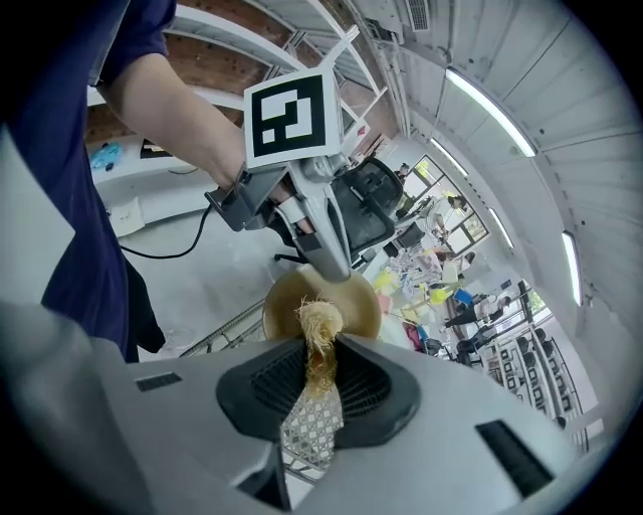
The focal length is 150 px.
- Find the distance between pixel column 362, row 292 and the camera.
- ~16.2 centimeters
- Estimate how far from the lens pixel column 306, row 332 is.
- ~9.6 centimeters
- What depth would a depth sensor at the camera report for pixel column 395, row 157?
- ~380.5 centimeters
- How far is the brass-coloured bowl at column 357, row 301 from pixel column 325, row 358?
- ~8.6 centimeters
- Between the brass-coloured bowl at column 357, row 301 and pixel column 430, row 212, which is nearer the lens?
- The brass-coloured bowl at column 357, row 301
- Report the depth value at pixel column 254, row 300.
- ~104.0 centimeters
- Depth reading at pixel column 325, row 358?
- ~8.9 centimeters
- Distance from pixel column 254, row 300 to pixel column 362, row 292?
- ~107.4 centimeters
